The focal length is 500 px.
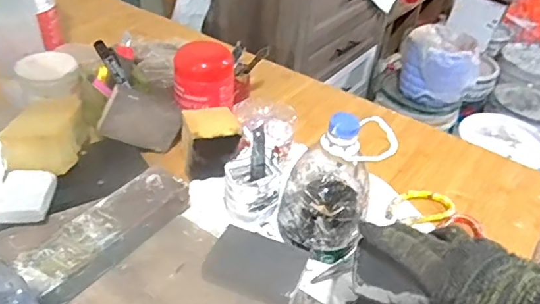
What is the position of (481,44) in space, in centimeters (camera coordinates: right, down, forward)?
(97.9, -49.8, 232.1)

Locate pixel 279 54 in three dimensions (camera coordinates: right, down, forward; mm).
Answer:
(30, -312, 1597)

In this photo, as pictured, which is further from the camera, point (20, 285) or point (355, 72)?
point (355, 72)

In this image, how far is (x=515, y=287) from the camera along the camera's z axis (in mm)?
347

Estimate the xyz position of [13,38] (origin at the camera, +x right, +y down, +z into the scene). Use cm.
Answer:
(-38.0, -16.8, 73.0)

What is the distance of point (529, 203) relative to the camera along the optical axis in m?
0.718

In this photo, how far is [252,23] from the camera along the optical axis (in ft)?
5.148

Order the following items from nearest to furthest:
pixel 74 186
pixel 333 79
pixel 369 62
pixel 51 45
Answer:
pixel 74 186 < pixel 51 45 < pixel 333 79 < pixel 369 62

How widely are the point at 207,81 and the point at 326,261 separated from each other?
0.297 metres

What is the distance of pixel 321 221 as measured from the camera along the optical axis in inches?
21.46

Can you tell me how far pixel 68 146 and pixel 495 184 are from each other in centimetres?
60.3

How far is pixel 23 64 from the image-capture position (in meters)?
0.710

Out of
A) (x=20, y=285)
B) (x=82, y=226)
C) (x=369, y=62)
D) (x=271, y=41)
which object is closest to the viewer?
(x=20, y=285)

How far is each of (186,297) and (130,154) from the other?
0.254 metres

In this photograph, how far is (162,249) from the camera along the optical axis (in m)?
0.562

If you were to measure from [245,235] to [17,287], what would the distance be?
0.280 m

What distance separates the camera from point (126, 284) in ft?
1.706

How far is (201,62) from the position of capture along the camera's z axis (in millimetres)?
691

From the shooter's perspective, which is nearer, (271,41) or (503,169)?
(503,169)

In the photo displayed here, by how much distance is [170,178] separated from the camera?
1.984ft

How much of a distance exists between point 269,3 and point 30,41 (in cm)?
87.4

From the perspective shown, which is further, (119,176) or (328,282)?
(119,176)

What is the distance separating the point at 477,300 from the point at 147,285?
324 millimetres
